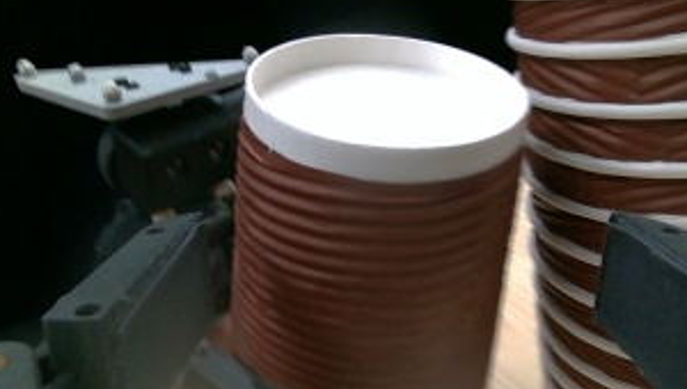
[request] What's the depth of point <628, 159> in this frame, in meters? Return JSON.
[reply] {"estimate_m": 0.118}
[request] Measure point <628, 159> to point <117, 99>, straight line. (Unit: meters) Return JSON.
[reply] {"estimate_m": 0.151}
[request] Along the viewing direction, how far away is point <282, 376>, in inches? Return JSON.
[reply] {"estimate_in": 4.8}
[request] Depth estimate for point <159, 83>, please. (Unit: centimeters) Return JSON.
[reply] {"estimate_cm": 17.6}
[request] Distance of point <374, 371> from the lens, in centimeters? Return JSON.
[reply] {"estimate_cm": 11.2}
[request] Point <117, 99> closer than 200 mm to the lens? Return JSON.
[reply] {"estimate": true}
